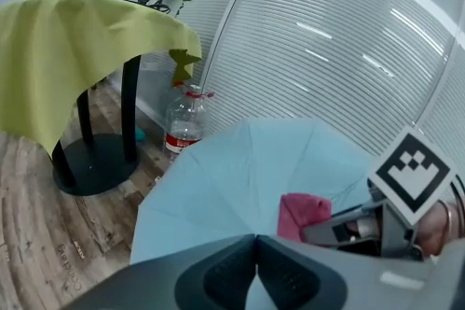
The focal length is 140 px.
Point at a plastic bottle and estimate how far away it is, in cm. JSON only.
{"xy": [187, 111], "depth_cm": 69.4}
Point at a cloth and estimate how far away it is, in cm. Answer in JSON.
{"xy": [301, 210], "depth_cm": 19.5}
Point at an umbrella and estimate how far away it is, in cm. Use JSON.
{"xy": [226, 182], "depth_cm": 30.1}
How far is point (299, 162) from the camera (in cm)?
30.7
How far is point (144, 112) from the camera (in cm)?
119.8
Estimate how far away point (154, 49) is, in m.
0.252
